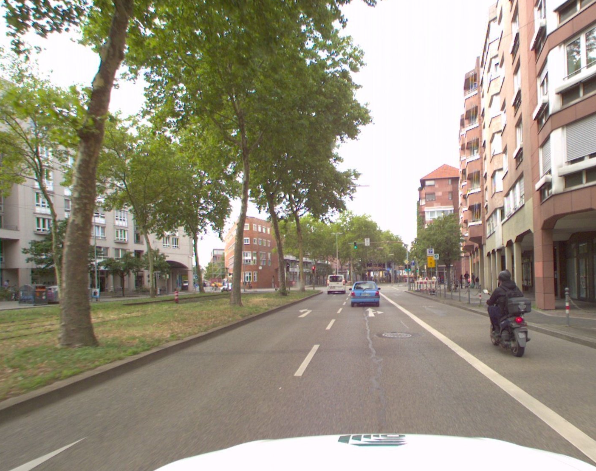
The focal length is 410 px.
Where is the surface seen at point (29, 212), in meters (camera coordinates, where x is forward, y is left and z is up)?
(50.64, 28.15, 2.10)

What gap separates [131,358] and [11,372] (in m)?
1.61

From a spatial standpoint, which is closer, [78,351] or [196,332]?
[78,351]

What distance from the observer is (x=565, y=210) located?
487 inches

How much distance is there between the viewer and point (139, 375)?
22.5 ft

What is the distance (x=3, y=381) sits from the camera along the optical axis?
6.11 m

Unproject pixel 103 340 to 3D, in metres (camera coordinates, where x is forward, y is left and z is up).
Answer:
(9.55, 4.07, -2.29)

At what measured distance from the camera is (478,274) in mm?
43452

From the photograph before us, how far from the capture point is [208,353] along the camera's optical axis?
28.2 ft

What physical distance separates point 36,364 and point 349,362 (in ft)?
16.3

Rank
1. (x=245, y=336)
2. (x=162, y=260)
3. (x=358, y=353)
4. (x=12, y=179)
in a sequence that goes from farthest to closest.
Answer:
(x=162, y=260), (x=12, y=179), (x=245, y=336), (x=358, y=353)

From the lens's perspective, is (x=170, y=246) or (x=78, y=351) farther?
(x=170, y=246)

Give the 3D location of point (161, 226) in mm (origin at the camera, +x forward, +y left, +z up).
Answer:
(50993, 15007, 763)

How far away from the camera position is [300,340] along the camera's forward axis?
9979 mm

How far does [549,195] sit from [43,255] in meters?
52.9

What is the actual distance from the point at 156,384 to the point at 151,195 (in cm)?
3448

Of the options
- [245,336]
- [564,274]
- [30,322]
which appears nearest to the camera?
[245,336]

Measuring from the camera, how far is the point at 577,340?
8410 mm

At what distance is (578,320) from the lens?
10541 mm

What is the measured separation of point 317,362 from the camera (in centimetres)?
732

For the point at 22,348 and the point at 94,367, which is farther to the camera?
the point at 22,348

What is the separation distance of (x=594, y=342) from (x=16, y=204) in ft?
180

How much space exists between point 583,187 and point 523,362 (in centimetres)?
811
